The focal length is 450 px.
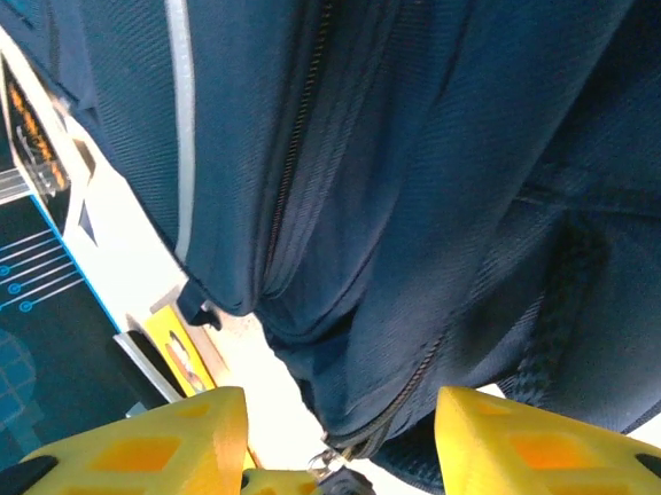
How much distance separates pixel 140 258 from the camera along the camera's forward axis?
48.1 centimetres

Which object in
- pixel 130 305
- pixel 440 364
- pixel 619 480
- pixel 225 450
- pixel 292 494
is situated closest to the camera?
pixel 619 480

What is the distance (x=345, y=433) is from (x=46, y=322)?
2.652 ft

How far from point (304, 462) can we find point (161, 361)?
28.3 cm

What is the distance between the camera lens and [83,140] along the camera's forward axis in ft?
1.458

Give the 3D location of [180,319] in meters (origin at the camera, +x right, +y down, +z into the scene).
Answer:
(-0.149, 0.071, 0.448)

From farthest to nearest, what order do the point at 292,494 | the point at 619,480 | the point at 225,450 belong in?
the point at 292,494
the point at 225,450
the point at 619,480

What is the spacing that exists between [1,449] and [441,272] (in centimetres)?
82.7

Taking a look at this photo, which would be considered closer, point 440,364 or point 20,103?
point 440,364

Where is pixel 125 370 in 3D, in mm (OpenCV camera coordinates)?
(-274, 165, 601)

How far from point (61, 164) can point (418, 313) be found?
0.458 metres

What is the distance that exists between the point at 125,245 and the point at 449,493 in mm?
485

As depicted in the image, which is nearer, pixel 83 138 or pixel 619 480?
pixel 619 480

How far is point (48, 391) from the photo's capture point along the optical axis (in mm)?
724

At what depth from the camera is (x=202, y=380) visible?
0.470 metres

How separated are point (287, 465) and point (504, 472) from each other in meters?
0.432

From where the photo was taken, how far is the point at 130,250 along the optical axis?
496 millimetres

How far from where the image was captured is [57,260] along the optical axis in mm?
803

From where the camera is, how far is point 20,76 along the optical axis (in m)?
0.428

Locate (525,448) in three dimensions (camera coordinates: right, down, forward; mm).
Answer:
(30, 31, 69)

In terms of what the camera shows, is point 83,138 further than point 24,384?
No

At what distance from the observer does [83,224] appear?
57.1 centimetres

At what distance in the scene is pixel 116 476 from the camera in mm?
60
